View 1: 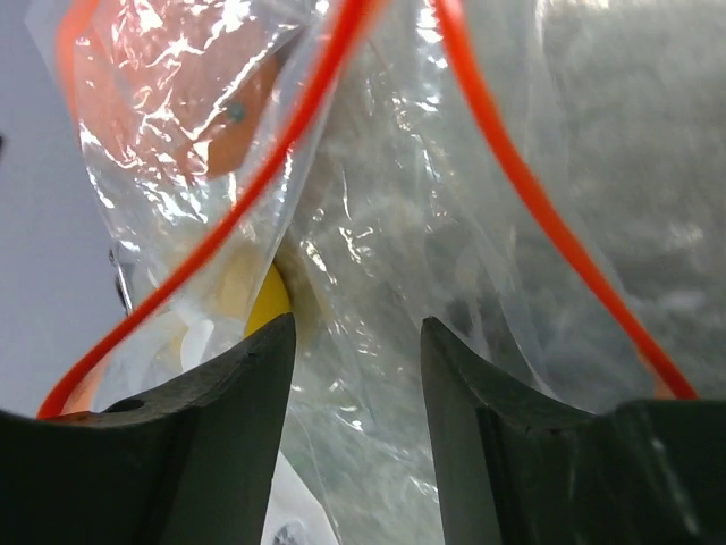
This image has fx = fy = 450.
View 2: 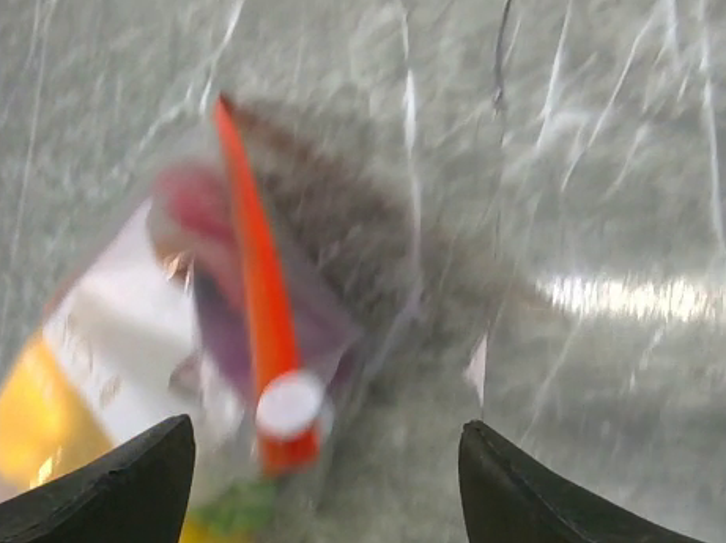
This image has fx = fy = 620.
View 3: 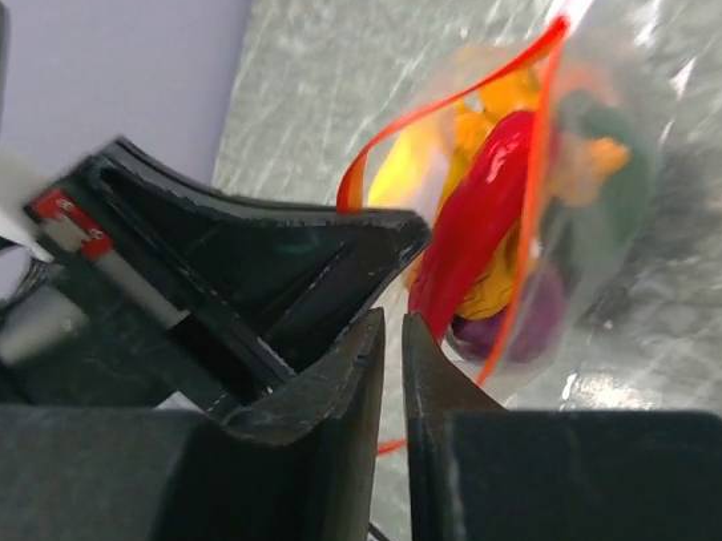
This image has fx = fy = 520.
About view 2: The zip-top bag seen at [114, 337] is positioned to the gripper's left.
